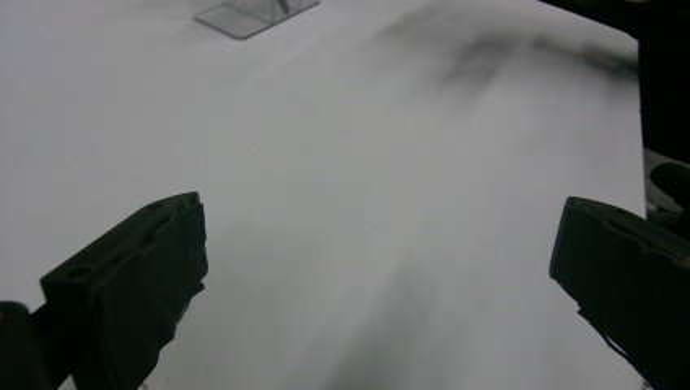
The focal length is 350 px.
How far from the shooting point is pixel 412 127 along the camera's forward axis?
0.836 ft

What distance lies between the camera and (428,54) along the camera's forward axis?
33.3cm

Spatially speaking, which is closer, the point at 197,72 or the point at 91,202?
the point at 91,202

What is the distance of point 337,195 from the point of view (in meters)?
0.20

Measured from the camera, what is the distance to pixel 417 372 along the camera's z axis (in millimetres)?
146

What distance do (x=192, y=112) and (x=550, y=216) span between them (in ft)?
0.78

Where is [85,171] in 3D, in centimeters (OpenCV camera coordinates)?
(-13.9, -1.3, 18.7)

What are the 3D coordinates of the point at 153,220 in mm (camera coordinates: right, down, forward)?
(-39, 5, 72)

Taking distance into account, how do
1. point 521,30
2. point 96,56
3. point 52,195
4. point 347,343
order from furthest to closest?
point 521,30 → point 96,56 → point 52,195 → point 347,343

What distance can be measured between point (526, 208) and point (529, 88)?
6.13 inches

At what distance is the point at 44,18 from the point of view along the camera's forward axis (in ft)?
0.90

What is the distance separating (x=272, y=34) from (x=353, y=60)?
0.08 metres

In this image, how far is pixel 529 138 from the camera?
268mm

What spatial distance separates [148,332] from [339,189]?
14.7 centimetres

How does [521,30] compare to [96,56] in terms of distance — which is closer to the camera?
[96,56]

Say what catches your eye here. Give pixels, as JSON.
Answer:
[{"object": "box", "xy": [246, 12]}]

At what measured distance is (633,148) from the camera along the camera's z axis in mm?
283

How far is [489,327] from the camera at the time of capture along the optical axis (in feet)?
0.54
